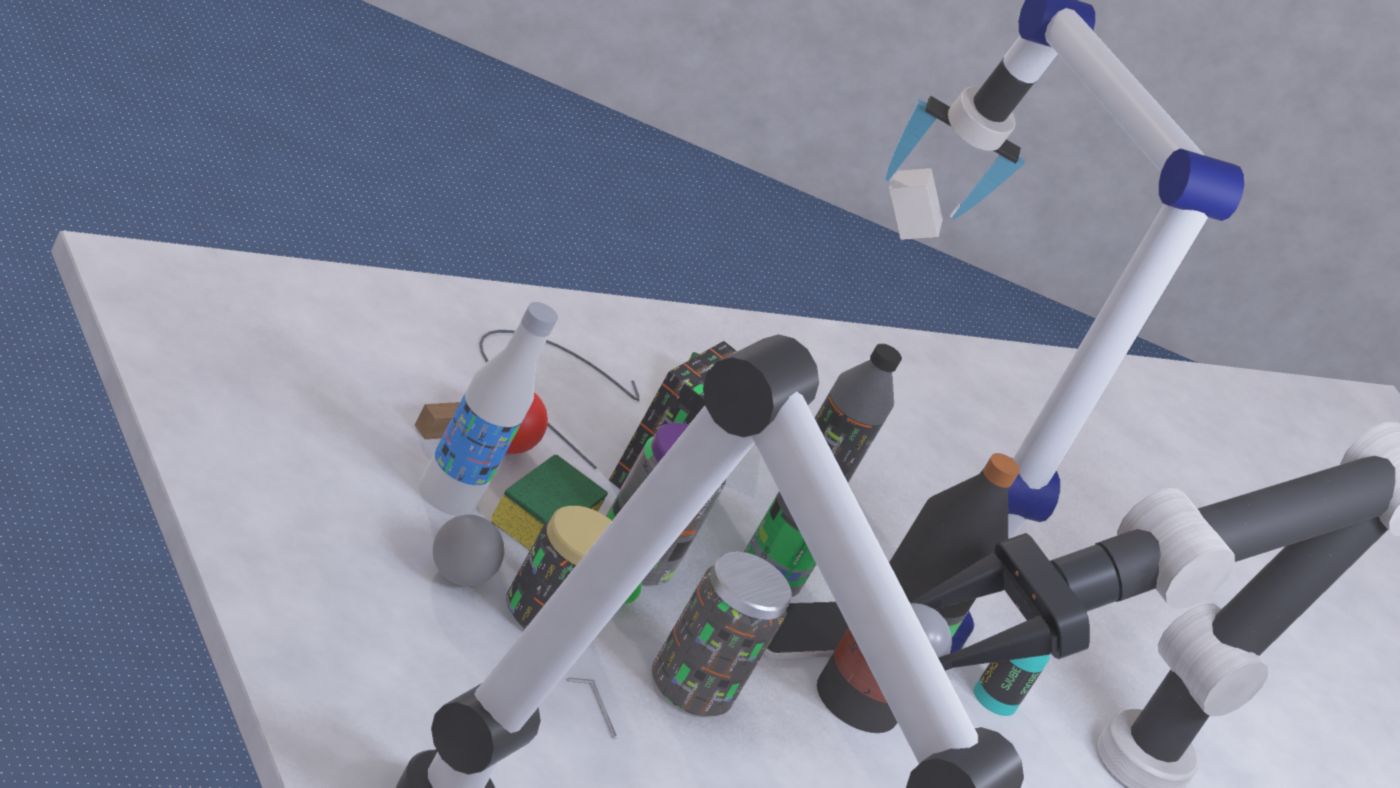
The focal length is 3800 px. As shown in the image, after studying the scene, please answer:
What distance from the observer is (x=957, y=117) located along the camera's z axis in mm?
3957

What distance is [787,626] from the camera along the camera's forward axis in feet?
12.151

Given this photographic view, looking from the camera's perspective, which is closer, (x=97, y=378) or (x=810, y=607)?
(x=810, y=607)

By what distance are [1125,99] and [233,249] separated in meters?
2.115

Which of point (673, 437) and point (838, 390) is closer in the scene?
point (673, 437)

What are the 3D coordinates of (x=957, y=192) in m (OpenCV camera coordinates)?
(0.428, -0.335, 6.323)

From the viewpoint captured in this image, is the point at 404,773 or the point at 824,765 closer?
the point at 404,773

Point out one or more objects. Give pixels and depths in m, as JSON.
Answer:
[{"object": "jar", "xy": [722, 634], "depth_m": 3.484}]

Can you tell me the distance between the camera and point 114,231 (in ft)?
17.672

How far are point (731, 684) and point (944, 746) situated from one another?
0.661 metres

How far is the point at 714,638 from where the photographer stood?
3489 mm

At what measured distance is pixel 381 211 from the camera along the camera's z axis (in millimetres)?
5730

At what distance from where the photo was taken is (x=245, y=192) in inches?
220.84

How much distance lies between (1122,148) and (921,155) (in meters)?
0.330

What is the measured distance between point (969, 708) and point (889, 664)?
86.0 cm

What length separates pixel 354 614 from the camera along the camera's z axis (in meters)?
3.440

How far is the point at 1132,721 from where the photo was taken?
3.786m

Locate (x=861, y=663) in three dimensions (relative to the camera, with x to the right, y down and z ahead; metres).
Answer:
(0.153, 0.255, 3.605)
